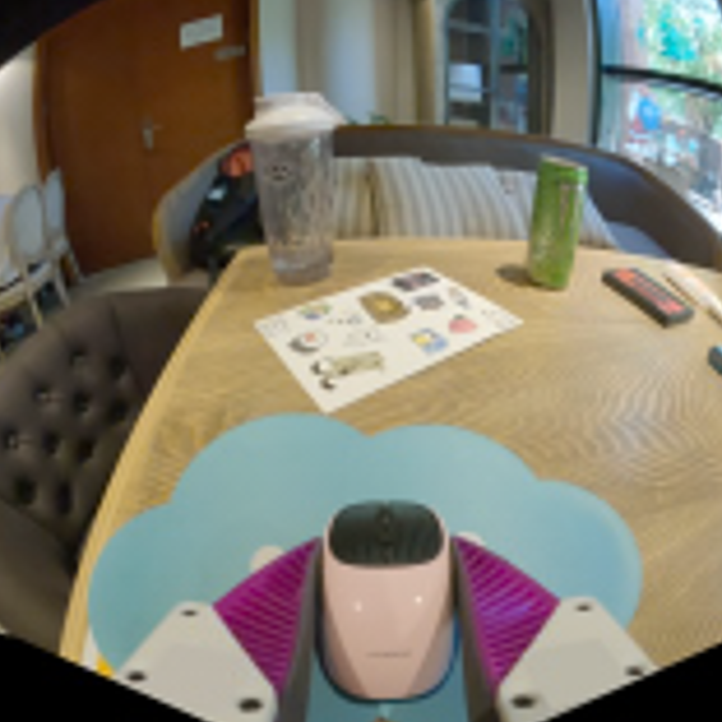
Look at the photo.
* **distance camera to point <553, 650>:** 6.8 cm.
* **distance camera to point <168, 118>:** 222.6 cm.
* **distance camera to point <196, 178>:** 115.5 cm.
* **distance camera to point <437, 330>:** 36.3 cm.
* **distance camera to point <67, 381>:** 51.7 cm.
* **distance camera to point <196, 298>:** 64.1 cm.
